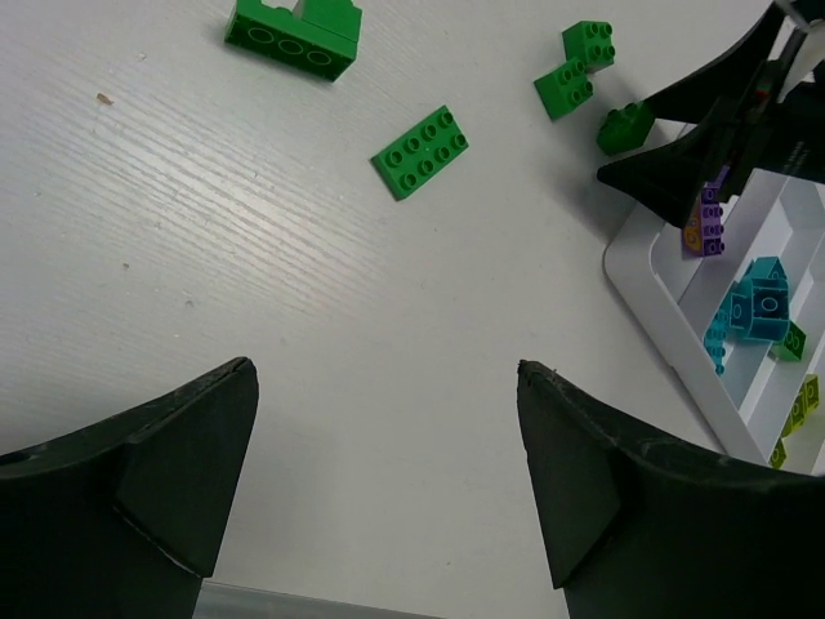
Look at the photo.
Input: As seen from the camera, a string stretched from the gripper to the green brick at pixel <588, 39> would run in which direction, left or right?
Output: right
Input: Asked to hand over the left-hand one of the two as seen in the picture, which would you give, the green lego at pixel <433, 142> or the green brick at pixel <588, 39>?
Output: the green lego
